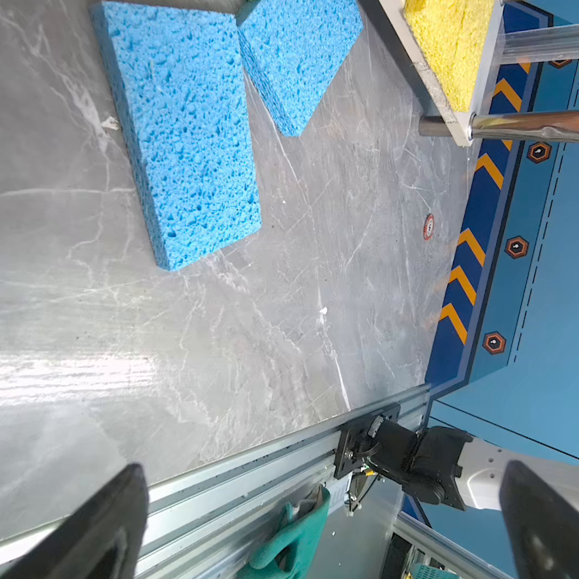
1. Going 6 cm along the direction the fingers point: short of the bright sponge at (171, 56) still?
Yes
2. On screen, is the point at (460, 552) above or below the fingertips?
In the image, the point at (460, 552) is below the fingertips.
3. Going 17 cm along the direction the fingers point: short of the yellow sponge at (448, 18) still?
Yes
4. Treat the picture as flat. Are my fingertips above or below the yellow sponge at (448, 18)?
In the picture, the fingertips are below the yellow sponge at (448, 18).
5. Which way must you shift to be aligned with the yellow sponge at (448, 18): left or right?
Right, no doubt.
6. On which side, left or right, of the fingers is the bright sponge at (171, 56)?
Left!
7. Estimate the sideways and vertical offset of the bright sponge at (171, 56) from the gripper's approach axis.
It's 7.5 cm left and 9.8 cm up.
